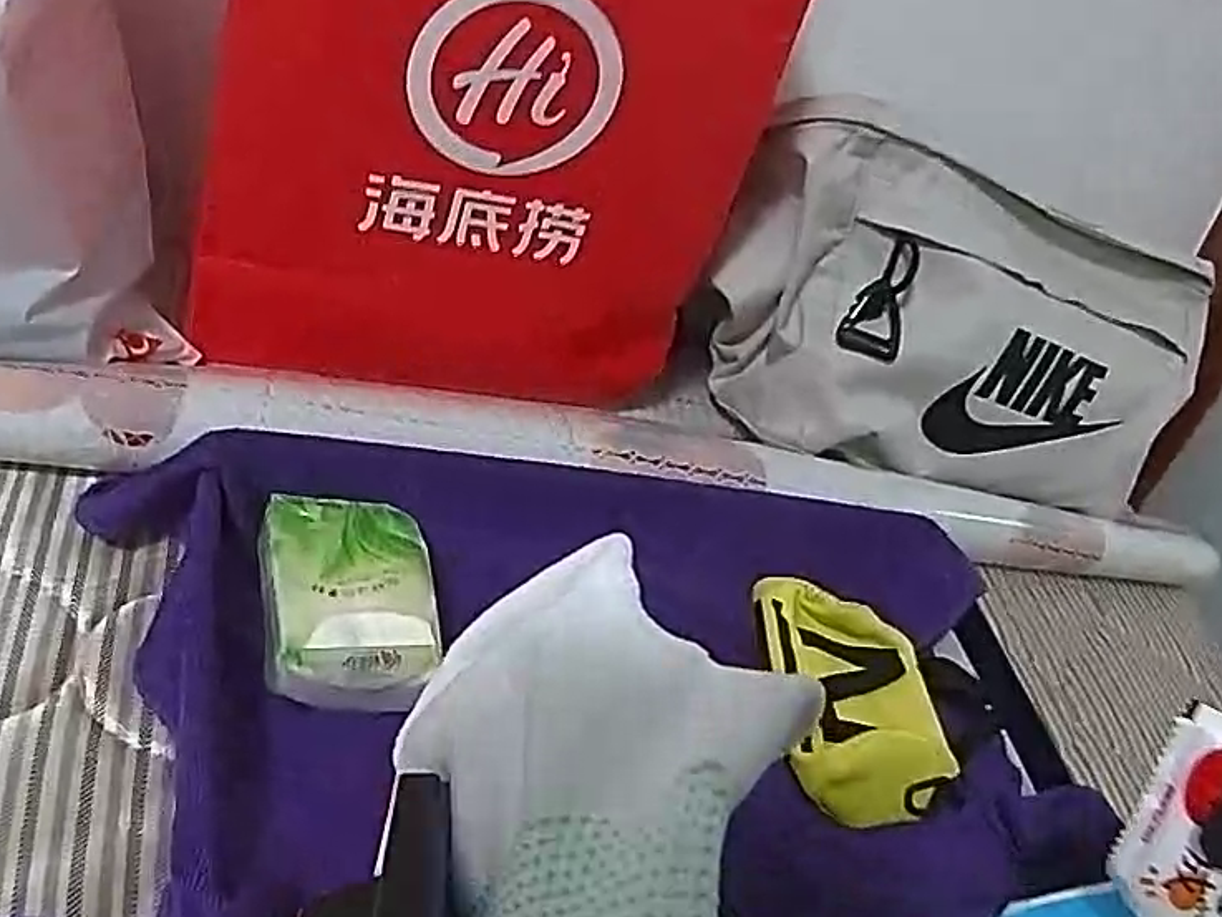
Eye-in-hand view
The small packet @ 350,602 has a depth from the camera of 327 mm.
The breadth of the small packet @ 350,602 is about 57 mm.
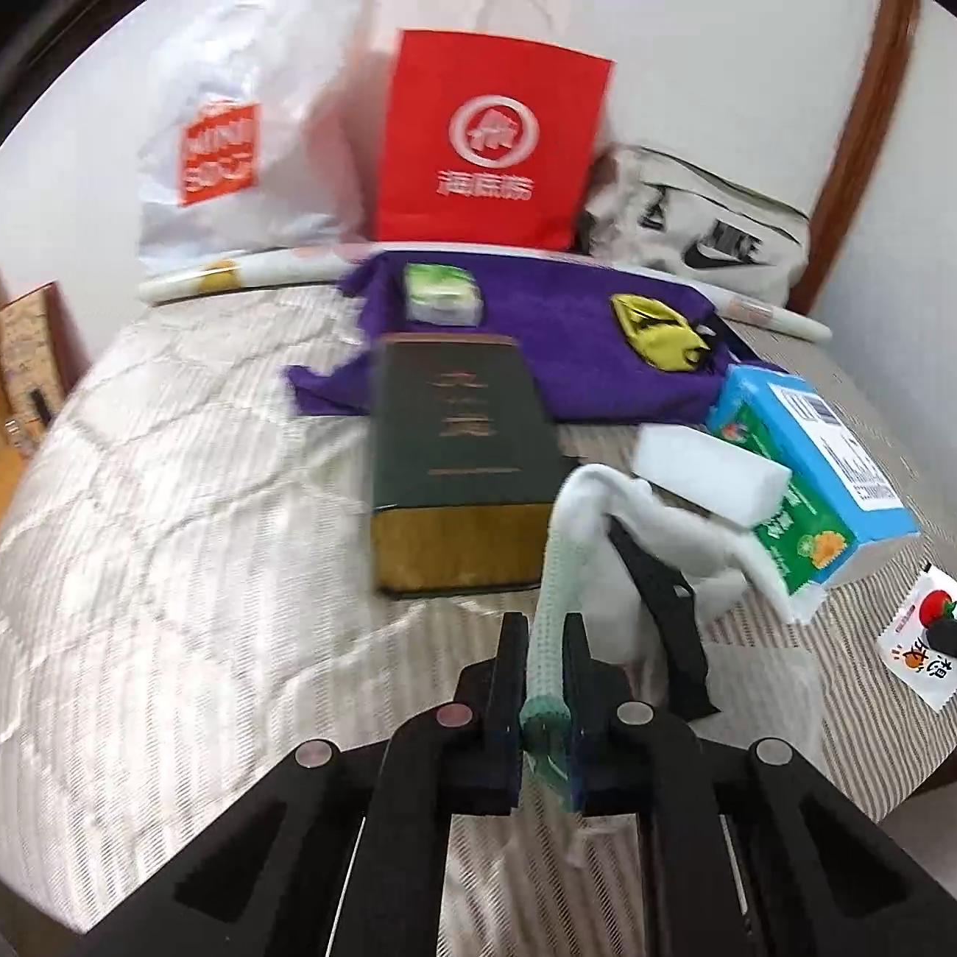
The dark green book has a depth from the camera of 163 mm.
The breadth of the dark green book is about 73 mm.
